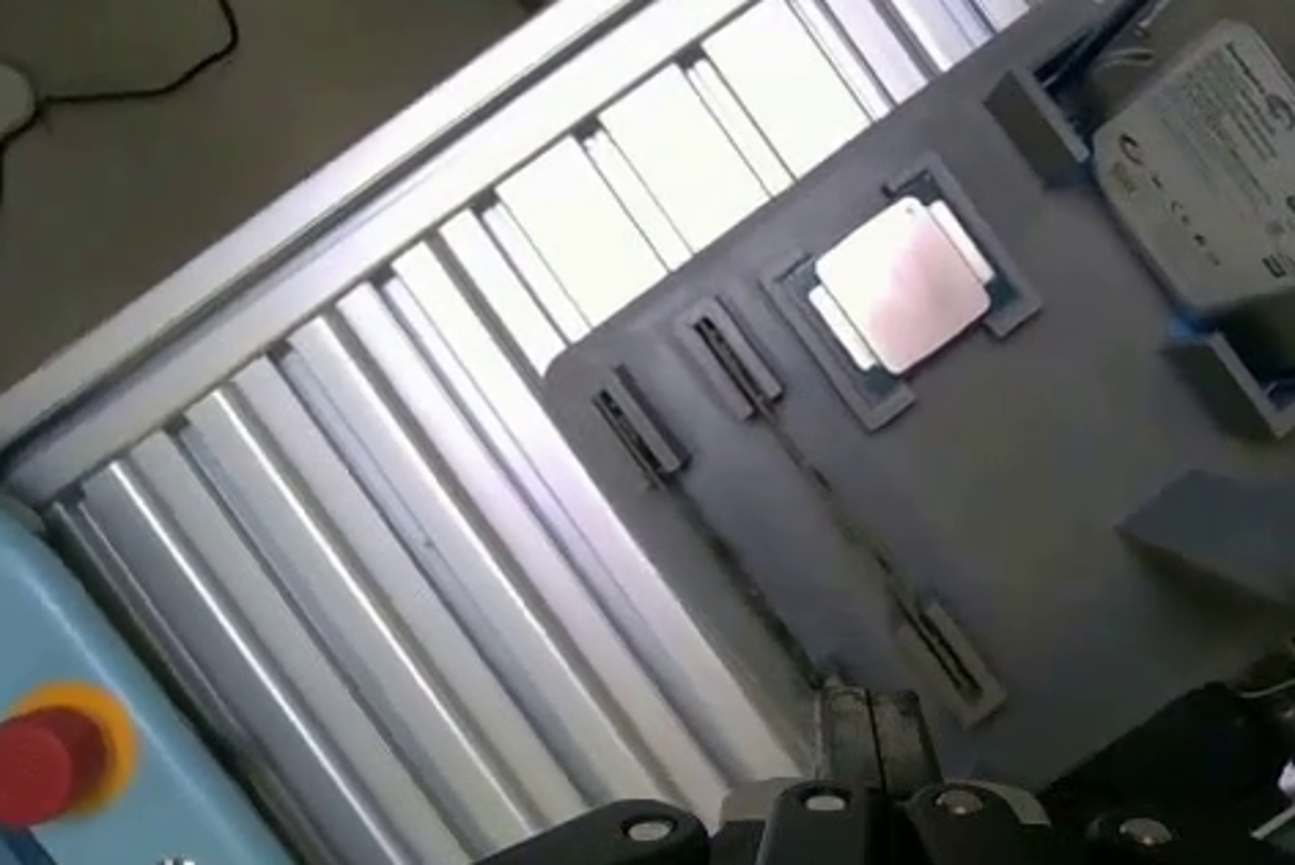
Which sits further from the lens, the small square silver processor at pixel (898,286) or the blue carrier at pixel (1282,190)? The small square silver processor sits farther back.
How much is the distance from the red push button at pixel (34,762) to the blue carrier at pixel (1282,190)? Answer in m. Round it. About 0.34 m apart.
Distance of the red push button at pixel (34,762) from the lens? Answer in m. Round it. About 0.28 m.
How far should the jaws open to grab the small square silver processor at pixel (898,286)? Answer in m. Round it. I'd say 0.05 m.
